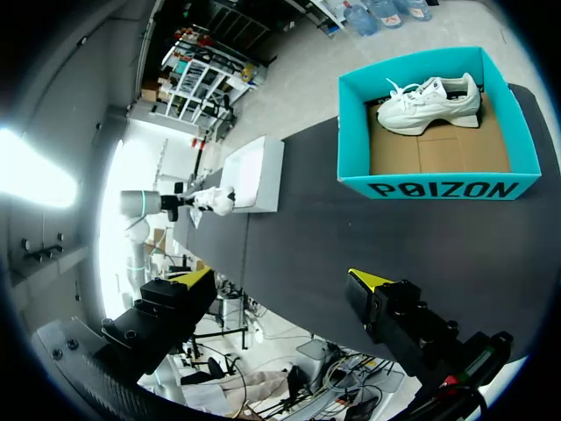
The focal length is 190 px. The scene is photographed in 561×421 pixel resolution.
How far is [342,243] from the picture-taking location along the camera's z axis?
477mm

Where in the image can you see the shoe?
(429, 102)

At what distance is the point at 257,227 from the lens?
0.79 metres

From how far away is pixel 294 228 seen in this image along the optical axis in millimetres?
621

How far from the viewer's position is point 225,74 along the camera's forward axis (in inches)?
100.94

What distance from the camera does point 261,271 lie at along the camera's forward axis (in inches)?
28.40

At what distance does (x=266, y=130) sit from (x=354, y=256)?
92.41 inches

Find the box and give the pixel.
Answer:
[439, 187]

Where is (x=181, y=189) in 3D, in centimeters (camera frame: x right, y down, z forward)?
(-182.9, -30.8, 300.1)

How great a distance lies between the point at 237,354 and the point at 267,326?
1092 mm

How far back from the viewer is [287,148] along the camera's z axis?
722mm

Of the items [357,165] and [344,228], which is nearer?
[357,165]

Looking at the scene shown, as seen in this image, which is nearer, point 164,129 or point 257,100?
point 257,100

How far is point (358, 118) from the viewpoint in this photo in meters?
0.41

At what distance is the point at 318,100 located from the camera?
173.7cm

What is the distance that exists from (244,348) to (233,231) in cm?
197.6

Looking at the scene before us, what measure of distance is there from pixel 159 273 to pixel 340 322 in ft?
15.52

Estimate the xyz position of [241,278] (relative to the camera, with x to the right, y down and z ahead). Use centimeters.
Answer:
(-19.5, 34.3, 83.1)

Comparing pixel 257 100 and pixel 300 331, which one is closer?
pixel 300 331
